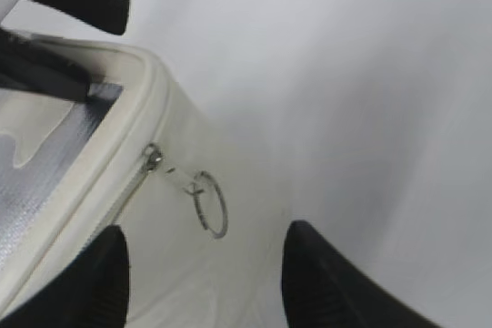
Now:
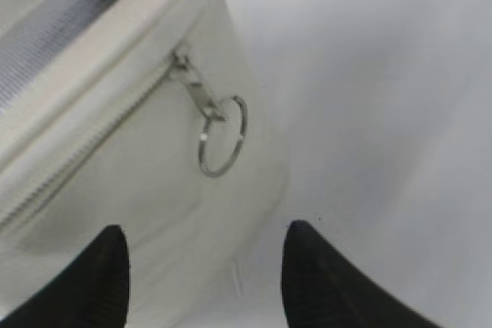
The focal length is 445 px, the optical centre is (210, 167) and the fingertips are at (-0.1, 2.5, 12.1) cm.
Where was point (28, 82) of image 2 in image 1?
[51, 191]
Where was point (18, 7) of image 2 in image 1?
[41, 132]
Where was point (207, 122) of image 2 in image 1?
[194, 196]
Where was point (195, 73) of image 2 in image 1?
[168, 162]
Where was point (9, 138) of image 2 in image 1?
[43, 234]
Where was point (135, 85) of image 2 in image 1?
[119, 183]
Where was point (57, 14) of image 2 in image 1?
[67, 137]
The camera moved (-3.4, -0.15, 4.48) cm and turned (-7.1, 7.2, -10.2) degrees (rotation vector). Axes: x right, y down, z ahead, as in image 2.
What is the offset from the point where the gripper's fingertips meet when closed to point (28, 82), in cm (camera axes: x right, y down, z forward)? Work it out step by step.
Match in image 1: (51, 191)
Lens distortion: small
Without the rotation = (51, 191) rotated by (7.1, -7.2, 10.2) degrees = (-13, 100)
Disparity in x = -13 - 28 = -41 px
Pixels from centre = -13 - 210 = -223 px
Depth = (focal length · move right - pixels from centre · move ahead) / disparity = (445 · (-3.4) - (-223) · 4.48) / (-41) = (-1513 - (-999.04)) / (-41) = -513.96 / (-41) = 12.5 cm
Right of the camera = (x - centre x) · depth / focal length = (28 - 210) · 12.5 / 445 = -5.1 cm
Down from the camera = (y - centre y) · depth / focal length = (82 - 167) · 12.5 / 445 = -2.4 cm
Offset = (right, down, depth) - fingertips = (-5.1, -2.4, 12.5) - (-0.1, 2.5, 12.1) = (-5.0, -4.9, 0.4) cm
Is that point where the fingertips would close? no
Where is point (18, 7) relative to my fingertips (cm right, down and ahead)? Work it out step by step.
Match in image 1: (41, 132)
Lens distortion: small
Without the rotation = (41, 132) rotated by (7.1, -7.2, 10.2) degrees = (-16, 35)
Disparity in x = -16 - 18 = -34 px
Pixels from centre = -16 - 210 = -226 px
Depth = (focal length · move right - pixels from centre · move ahead) / disparity = (445 · (-3.4) - (-226) · 4.48) / (-34) = (-1513 - (-1012.48)) / (-34) = -500.52 / (-34) = 14.7 cm
Right of the camera = (x - centre x) · depth / focal length = (18 - 210) · 14.7 / 445 = -6.3 cm
Down from the camera = (y - centre y) · depth / focal length = (7 - 167) · 14.7 / 445 = -5.3 cm
Offset = (right, down, depth) - fingertips = (-6.3, -5.3, 14.7) - (-0.1, 2.5, 12.1) = (-6.2, -7.8, 2.6) cm
Is that point where the fingertips would close? no
